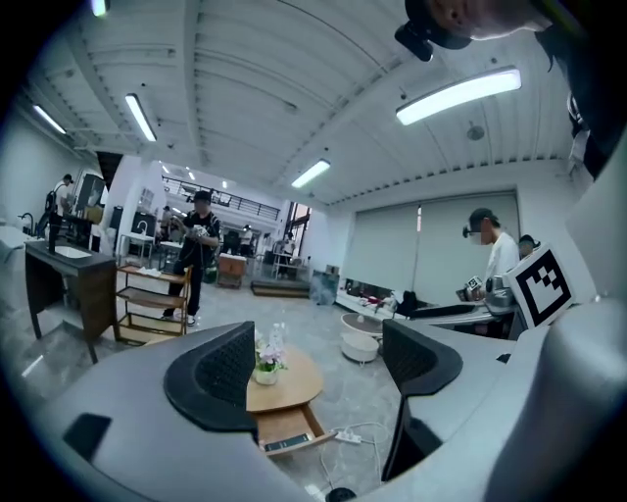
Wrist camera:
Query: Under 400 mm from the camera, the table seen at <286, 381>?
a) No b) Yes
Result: a
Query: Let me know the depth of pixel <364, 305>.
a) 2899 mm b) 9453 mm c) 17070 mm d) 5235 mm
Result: a
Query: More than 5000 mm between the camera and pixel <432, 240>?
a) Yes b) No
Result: b
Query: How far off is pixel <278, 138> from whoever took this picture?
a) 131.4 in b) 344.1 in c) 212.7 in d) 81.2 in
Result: d
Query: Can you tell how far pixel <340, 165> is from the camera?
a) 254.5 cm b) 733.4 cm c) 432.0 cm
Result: a
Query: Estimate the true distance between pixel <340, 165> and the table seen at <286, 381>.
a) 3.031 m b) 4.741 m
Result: a
